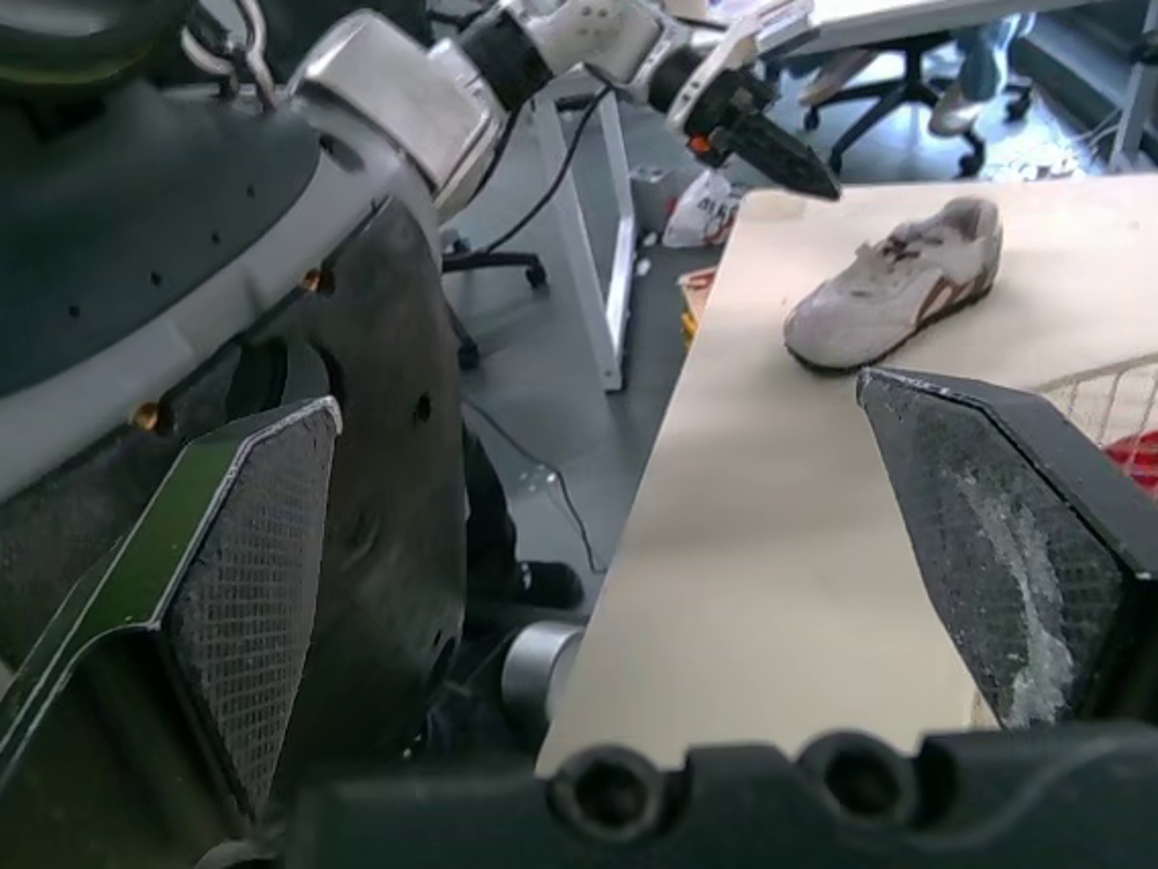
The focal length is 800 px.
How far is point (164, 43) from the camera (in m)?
0.24
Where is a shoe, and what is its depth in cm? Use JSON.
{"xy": [938, 266], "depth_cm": 49.7}
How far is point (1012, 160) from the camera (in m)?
2.15
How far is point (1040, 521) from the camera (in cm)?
6.9
